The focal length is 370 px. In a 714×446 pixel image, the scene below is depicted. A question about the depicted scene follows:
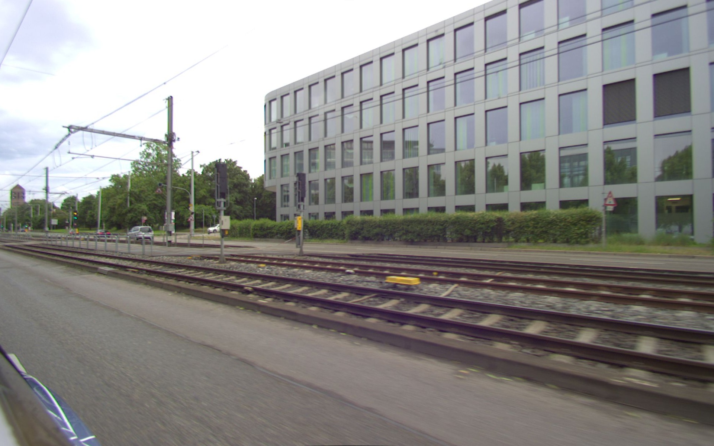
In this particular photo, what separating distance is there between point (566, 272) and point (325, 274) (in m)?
6.75

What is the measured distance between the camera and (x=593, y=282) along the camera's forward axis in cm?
813

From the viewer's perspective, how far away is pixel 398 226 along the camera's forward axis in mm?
25074

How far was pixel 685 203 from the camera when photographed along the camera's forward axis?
68.5 ft

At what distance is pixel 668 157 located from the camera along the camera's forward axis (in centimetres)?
2140

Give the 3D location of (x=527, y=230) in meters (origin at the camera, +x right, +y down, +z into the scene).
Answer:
(9.96, 0.47, 21.02)

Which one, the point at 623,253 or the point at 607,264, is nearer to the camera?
the point at 607,264

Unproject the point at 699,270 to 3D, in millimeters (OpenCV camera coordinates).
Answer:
(9506, 1304, 10139)

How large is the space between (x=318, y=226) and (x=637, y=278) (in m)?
25.6

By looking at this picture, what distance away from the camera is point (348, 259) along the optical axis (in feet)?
52.5

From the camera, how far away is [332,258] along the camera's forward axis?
1670 cm

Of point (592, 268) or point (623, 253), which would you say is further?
point (623, 253)

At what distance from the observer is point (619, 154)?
2293 centimetres

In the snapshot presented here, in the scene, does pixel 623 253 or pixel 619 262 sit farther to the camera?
pixel 623 253

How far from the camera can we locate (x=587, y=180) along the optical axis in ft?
79.0

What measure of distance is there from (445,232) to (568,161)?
13.2 m

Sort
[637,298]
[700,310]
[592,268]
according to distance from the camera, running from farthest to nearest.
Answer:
[592,268] > [637,298] > [700,310]

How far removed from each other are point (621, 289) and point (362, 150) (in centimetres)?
3040

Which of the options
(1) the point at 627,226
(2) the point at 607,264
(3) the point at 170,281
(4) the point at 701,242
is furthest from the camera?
(1) the point at 627,226

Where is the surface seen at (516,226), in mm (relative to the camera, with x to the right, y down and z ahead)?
(9490, 264, 21335)

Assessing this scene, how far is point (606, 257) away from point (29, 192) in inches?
2952

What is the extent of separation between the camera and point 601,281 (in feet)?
29.1

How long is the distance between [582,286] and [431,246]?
15641 millimetres
